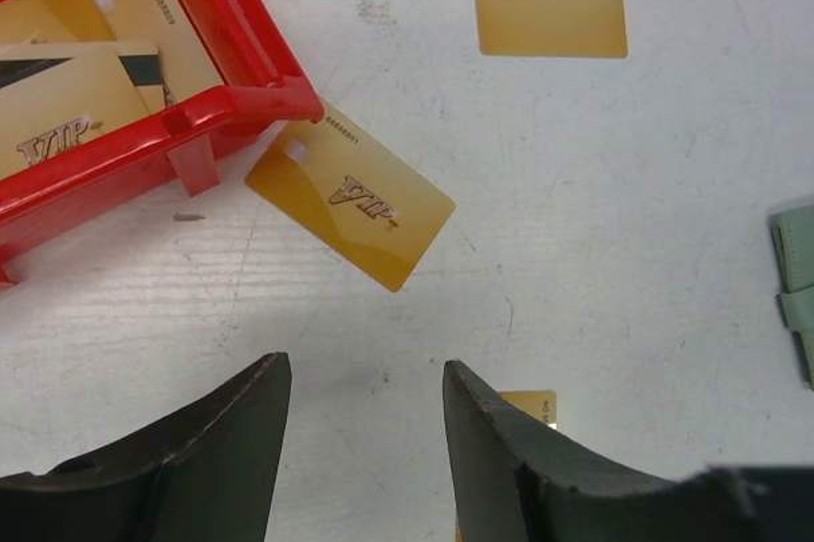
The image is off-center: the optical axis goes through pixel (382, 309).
Locate the gold credit card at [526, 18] relative to the gripper fingertips. Express the answer as x, y, z in mm on the camera axes x forward, y right, z down. 115, 78, -164
